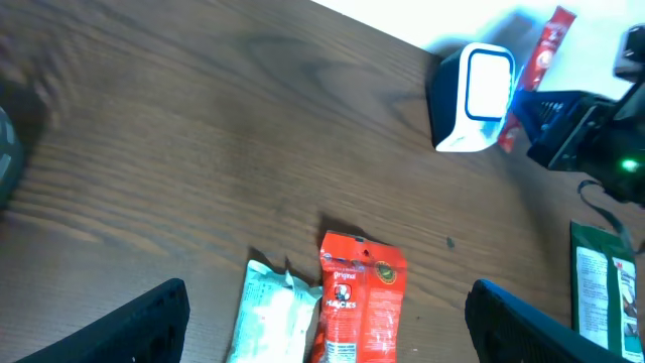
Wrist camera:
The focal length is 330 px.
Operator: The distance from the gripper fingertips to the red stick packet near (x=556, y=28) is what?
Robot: Close to 14.9 in.
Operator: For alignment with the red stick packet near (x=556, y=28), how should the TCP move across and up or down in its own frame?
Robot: It's 9.2 in to the right and 2.7 in up.
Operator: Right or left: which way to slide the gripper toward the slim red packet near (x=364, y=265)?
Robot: My answer: right.
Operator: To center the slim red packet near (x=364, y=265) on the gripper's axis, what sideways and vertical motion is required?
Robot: Aligning the claw with the slim red packet near (x=364, y=265) in the end effector's frame takes 1.7 in to the right and 6.4 in down.
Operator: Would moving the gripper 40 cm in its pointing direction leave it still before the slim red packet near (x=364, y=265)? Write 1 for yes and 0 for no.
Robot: 0
